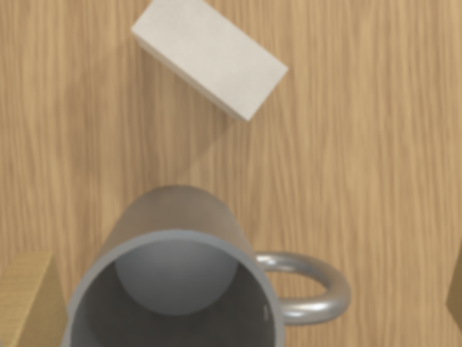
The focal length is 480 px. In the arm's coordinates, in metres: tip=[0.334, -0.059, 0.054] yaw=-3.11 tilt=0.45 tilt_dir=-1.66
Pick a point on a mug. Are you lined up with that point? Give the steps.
Mug: pixel (184, 321)
Going straight down, the gripper lands at: (214, 186)
Error right in the image ≈ -0.017 m
Error up in the image ≈ -0.066 m
Image right, in the arm's axes = (cos(yaw), sin(yaw)) = (cos(-3.11), sin(-3.11)) = (-1.000, -0.032)
Image up, in the arm's axes = (-sin(yaw), cos(yaw)) = (0.032, -1.000)
Move = error right * image right + error up * image up = -0.017 * (-1.000, -0.032) + (-0.066) * (0.032, -1.000) = (0.015, 0.067) m
Target = tip + move = (0.334, -0.059) + (0.015, 0.067) = (0.349, 0.008) m
Length of the move = sqrt(0.015^2 + 0.067^2) = 0.069 m
Lined up (within 0.02 m)? 0.069 >= 0.02, so no
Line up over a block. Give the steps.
Block: pixel (207, 51)
Going straight down, the gripper lands at: (214, 186)
Error right in the image ≈ -0.004 m
Error up in the image ≈ 0.066 m
Image right, in the arm's axes = (cos(yaw), sin(yaw)) = (cos(-3.11), sin(-3.11)) = (-1.000, -0.032)
Image up, in the arm's axes = (-sin(yaw), cos(yaw)) = (0.032, -1.000)
Move = error right * image right + error up * image up = -0.004 * (-1.000, -0.032) + 0.066 * (0.032, -1.000) = (0.006, -0.066) m
Target = tip + move = (0.334, -0.059) + (0.006, -0.066) = (0.340, -0.125) m
Length of the move = sqrt(0.006^2 + (-0.066)^2) = 0.066 m
Lined up before the move (within 0.02 m)? 0.066 >= 0.02, so no
